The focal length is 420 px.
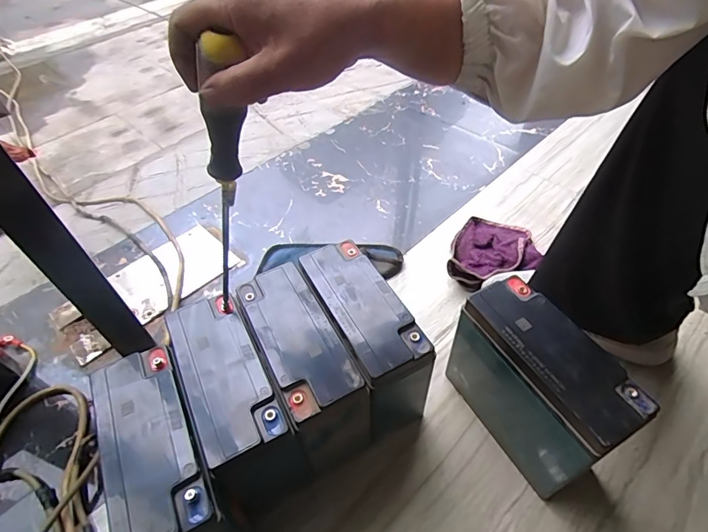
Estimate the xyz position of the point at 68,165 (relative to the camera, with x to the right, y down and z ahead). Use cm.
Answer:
(-86.8, -30.5, 126.4)

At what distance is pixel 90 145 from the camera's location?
1346 millimetres

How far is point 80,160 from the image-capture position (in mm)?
1284

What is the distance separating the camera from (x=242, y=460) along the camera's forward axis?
34.7 cm

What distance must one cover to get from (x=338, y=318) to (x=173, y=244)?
0.460 meters

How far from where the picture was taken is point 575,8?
281 millimetres

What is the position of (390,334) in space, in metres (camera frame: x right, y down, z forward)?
(0.036, 0.067, 0.411)

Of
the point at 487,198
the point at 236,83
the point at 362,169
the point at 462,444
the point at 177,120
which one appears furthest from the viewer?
the point at 177,120

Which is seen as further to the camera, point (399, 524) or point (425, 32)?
point (399, 524)

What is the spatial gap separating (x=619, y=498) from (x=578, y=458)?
0.518ft

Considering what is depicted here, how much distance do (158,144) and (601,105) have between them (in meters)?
1.307

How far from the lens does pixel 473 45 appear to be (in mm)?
285

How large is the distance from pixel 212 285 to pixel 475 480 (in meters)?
0.478

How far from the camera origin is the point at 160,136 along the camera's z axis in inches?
52.53

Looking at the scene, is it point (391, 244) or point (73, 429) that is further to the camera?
point (391, 244)

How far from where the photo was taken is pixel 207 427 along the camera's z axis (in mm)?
358

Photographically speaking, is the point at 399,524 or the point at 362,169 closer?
the point at 399,524

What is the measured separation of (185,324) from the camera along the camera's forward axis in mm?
425

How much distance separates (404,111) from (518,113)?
778mm

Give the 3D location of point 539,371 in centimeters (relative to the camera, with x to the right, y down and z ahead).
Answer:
(16.8, 9.6, 37.6)

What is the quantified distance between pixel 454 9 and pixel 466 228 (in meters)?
0.468

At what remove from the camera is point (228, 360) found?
0.397 m

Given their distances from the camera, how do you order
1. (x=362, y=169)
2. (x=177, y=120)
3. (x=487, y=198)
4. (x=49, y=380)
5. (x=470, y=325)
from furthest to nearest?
(x=177, y=120) > (x=362, y=169) > (x=487, y=198) > (x=49, y=380) > (x=470, y=325)
